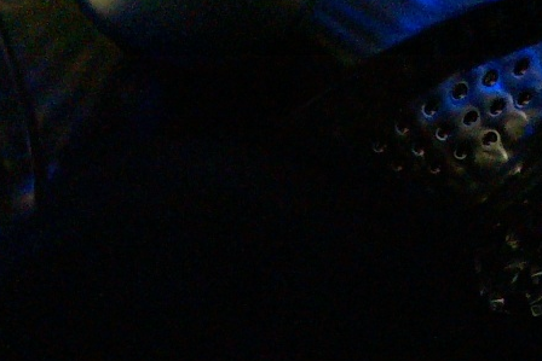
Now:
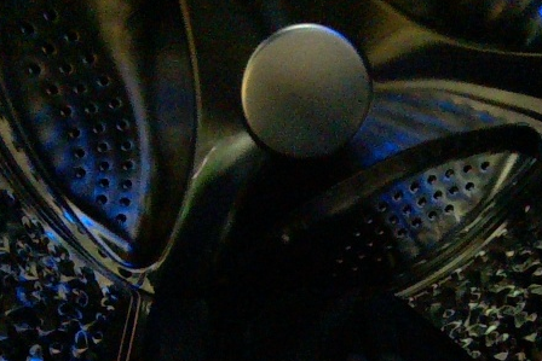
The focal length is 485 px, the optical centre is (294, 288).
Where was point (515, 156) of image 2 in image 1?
out of view
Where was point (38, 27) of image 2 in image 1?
out of view
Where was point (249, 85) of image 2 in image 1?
out of view
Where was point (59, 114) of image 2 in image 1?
out of view
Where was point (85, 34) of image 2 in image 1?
out of view
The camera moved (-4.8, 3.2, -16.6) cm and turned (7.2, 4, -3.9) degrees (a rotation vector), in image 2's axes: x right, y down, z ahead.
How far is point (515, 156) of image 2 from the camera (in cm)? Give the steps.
In image 1: out of view, so can't triangulate
Estimated depth ≈ 45.5 cm
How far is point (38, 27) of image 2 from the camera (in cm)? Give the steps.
In image 1: out of view, so can't triangulate
Estimated depth ≈ 32.8 cm
